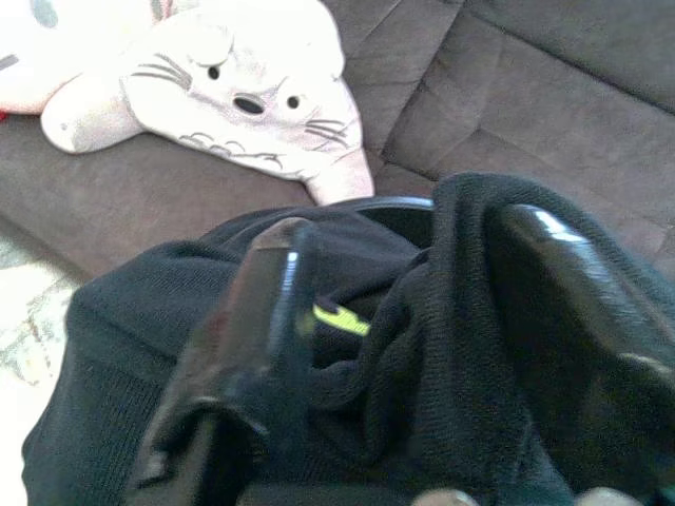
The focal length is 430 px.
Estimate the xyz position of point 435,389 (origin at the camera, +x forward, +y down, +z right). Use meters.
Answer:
(0.079, 0.027, 0.018)

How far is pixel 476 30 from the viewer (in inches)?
32.91

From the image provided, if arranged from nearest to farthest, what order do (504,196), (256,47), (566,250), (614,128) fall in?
1. (566,250)
2. (504,196)
3. (256,47)
4. (614,128)

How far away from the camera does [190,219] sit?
2.123ft

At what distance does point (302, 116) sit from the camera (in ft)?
2.13

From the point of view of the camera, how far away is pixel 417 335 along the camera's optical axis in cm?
8.9

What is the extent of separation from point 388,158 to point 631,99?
1.533ft

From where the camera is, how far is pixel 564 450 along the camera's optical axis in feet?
0.22

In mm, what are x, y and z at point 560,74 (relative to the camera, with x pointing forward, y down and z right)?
(801, -327, 421)

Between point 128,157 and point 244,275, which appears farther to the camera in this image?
point 128,157

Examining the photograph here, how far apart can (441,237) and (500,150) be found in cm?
83.4

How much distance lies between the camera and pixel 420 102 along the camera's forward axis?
35.08 inches

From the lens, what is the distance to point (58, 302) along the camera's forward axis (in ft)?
3.12

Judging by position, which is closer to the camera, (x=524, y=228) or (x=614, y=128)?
(x=524, y=228)

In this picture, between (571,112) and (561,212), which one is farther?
(571,112)

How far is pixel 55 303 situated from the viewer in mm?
946

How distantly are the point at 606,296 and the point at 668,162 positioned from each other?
93.4cm

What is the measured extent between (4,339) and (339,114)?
812mm

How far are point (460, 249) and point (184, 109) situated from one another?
639 mm

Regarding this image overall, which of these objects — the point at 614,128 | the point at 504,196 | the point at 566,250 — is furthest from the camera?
the point at 614,128

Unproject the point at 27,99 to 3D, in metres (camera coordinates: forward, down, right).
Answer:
(0.607, -0.212, -0.444)

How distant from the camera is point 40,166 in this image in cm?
65.5

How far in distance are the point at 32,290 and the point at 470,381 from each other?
3.693 ft
